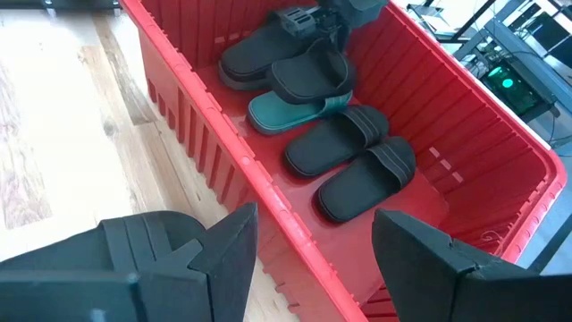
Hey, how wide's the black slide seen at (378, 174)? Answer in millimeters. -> That'd be about 88 mm.
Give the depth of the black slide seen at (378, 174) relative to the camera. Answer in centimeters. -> About 53 cm.
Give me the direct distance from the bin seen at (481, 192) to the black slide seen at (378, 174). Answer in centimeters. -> Close to 18 cm.
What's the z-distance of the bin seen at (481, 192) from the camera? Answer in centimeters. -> 52 cm, roughly.
